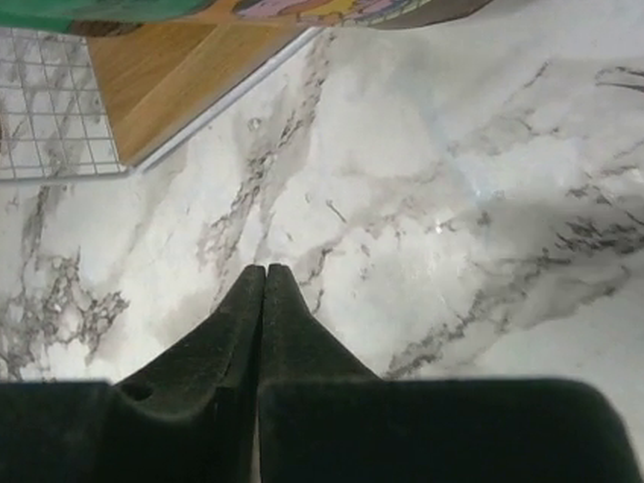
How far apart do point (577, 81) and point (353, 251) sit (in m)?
0.091

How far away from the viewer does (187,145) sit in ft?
0.868

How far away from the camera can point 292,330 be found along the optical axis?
0.327 feet

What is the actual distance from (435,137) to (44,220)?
29.0 cm

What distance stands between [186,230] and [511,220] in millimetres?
156

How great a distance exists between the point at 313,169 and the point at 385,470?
0.620ft

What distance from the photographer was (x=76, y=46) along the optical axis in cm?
31.8

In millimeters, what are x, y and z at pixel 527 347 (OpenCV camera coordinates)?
(58, 30, 174)

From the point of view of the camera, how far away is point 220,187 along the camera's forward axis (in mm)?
253

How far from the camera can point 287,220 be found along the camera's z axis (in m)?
0.230

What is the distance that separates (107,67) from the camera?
276 millimetres

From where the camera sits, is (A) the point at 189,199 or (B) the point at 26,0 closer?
(B) the point at 26,0

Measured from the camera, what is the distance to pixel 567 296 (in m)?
0.164

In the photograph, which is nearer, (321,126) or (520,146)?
(520,146)

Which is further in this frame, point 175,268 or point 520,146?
point 175,268

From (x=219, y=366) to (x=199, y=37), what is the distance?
178 millimetres

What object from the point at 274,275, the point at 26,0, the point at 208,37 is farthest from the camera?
the point at 208,37

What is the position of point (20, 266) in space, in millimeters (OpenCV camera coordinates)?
(-215, 18, 415)

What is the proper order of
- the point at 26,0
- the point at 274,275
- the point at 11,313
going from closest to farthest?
the point at 26,0 < the point at 274,275 < the point at 11,313

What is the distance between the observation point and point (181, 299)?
0.285 meters

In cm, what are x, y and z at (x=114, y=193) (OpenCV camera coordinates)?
(-11.1, -2.6, 31.3)

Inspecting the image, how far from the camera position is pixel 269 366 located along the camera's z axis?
86 mm

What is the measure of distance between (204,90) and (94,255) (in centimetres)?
15.0
